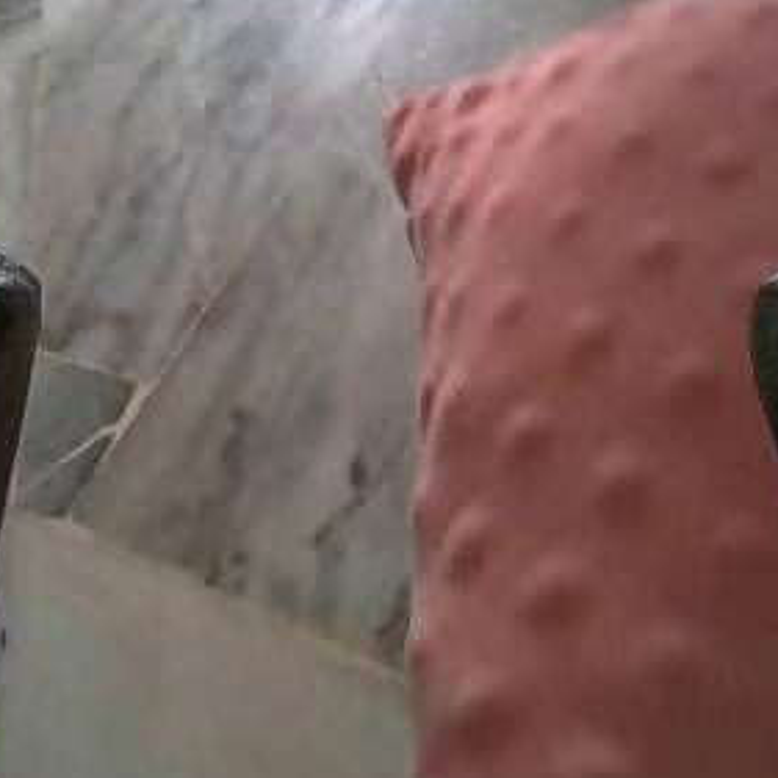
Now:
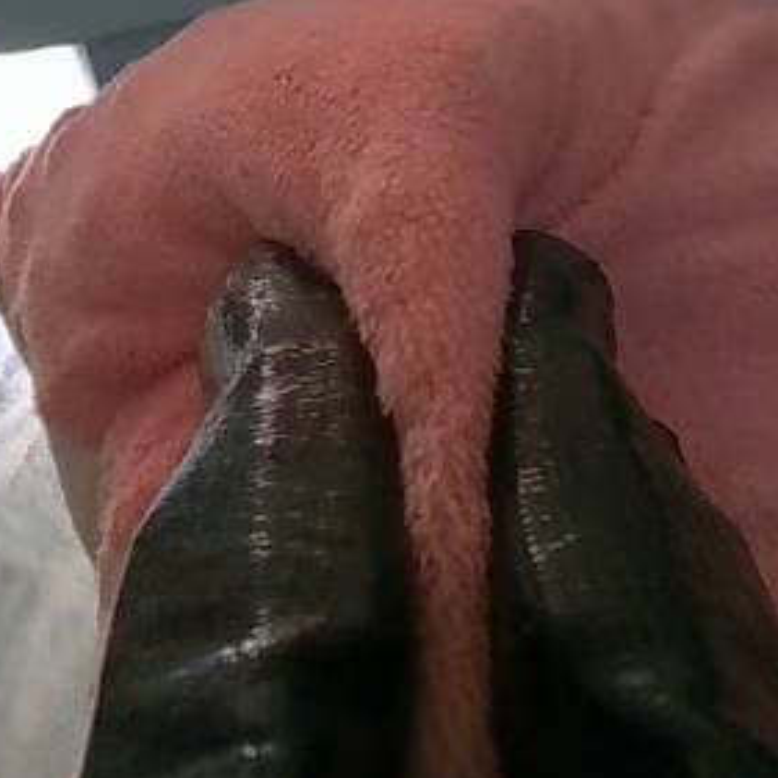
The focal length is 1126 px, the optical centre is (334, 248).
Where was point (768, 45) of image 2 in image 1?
moved
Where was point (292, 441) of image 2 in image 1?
on the gripper
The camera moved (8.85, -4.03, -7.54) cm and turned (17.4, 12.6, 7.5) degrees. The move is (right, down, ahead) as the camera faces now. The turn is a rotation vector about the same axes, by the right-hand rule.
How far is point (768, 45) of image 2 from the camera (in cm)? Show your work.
Same point in image 1: it moved, so can't triangulate
Estimated depth: about 13.4 cm
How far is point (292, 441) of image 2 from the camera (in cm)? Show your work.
Same point in image 1: it moves with the camera, so can't triangulate
Estimated depth: about 6.5 cm
